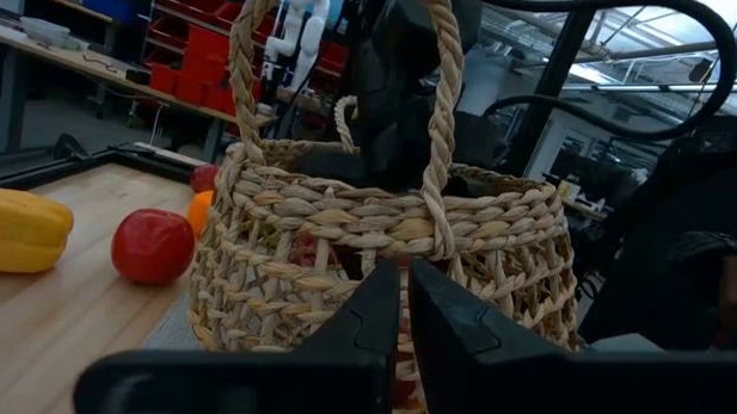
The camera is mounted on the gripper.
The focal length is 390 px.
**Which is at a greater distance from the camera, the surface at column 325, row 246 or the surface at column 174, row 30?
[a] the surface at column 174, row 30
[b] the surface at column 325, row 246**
[a] the surface at column 174, row 30

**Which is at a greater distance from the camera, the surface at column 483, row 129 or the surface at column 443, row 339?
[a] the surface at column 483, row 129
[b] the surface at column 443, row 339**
[a] the surface at column 483, row 129

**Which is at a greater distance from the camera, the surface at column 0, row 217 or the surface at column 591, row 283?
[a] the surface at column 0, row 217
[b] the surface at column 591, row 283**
[b] the surface at column 591, row 283

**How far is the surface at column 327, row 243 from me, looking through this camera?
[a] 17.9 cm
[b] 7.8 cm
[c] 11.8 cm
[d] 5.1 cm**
[a] 17.9 cm

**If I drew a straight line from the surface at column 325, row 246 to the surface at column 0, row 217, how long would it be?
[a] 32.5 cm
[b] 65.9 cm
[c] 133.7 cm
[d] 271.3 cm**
[a] 32.5 cm

